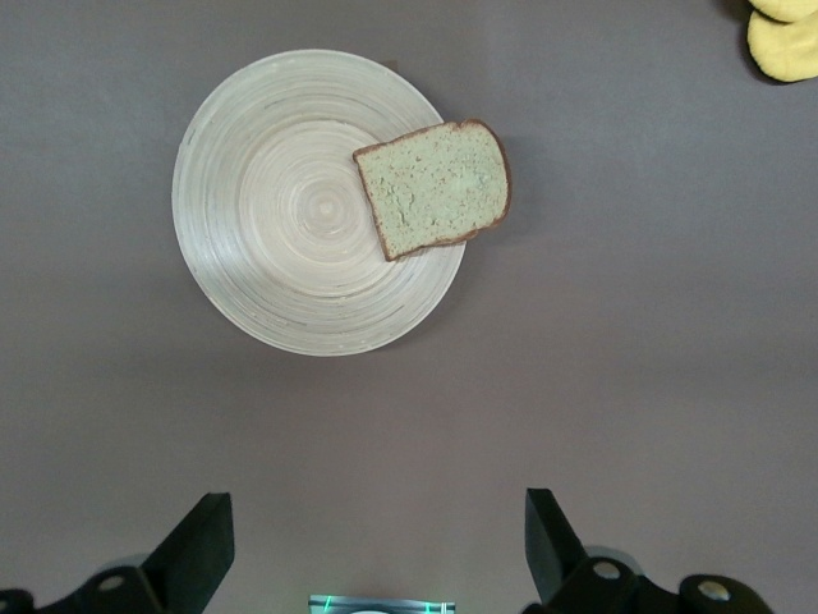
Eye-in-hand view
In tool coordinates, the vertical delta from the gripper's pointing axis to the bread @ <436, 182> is 6 inches up.
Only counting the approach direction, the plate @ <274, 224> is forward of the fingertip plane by 15 inches.
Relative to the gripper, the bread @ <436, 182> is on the right.
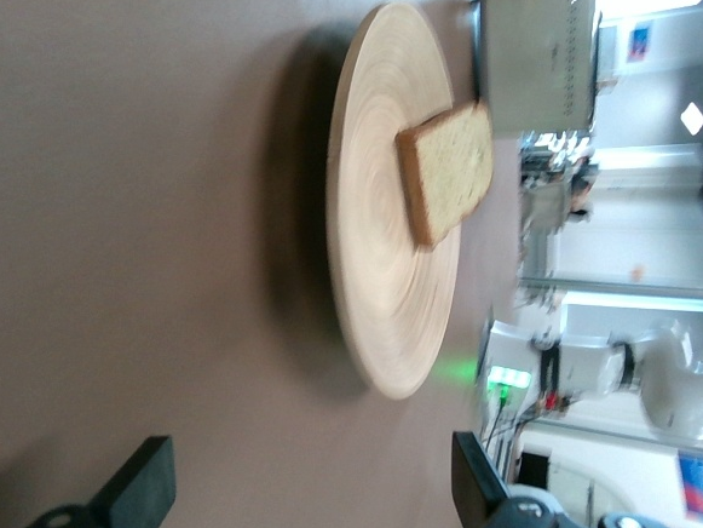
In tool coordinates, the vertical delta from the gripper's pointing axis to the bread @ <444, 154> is 6 inches up.
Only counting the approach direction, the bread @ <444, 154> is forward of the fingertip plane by 11 inches.
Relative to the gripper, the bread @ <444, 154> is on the right.
